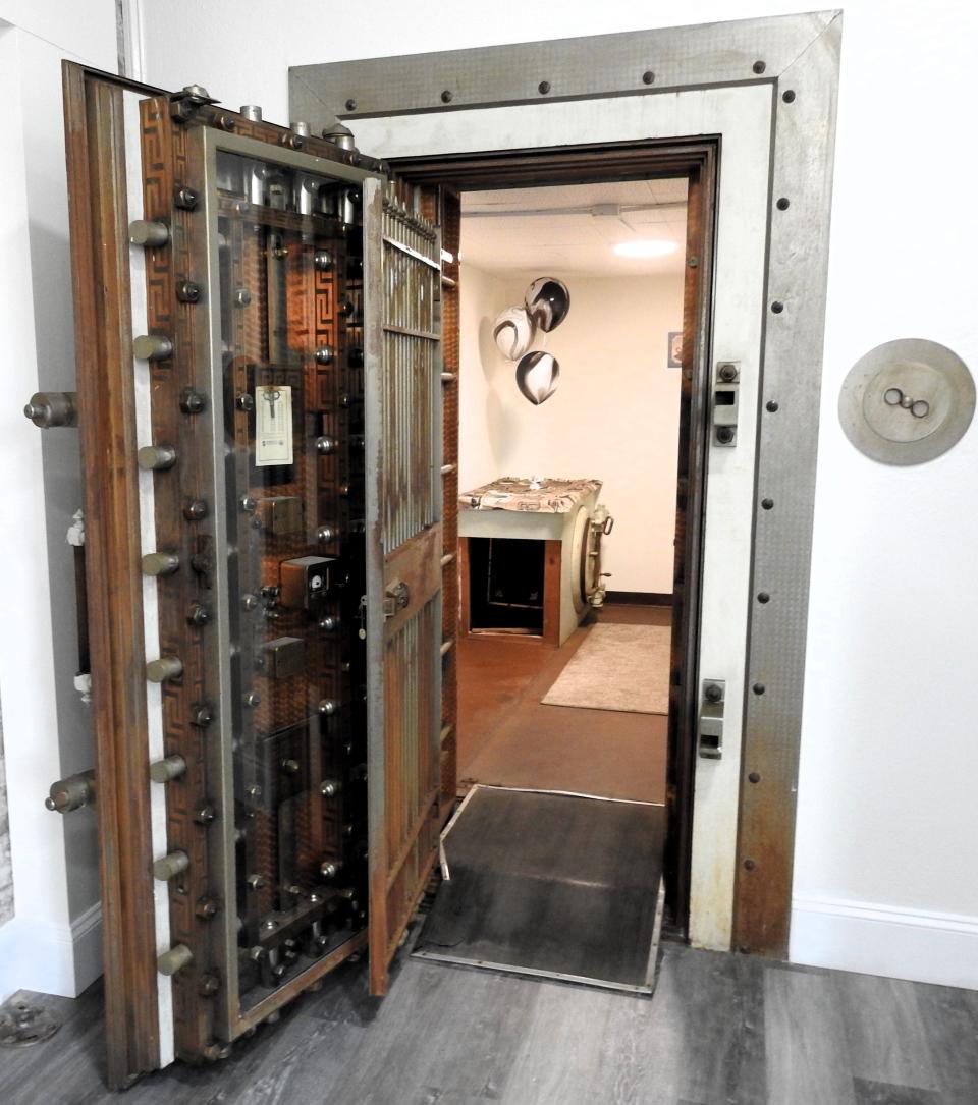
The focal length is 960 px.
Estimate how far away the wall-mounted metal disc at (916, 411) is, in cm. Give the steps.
Edge pixels: (838, 403), (977, 403)
Physical size ≈ 32.6 cm
Size in the image = 977 - 838 = 139 px
Distance = focal length * physical size / size in the image = 960 * 32.6 / 139 = 225.2 cm
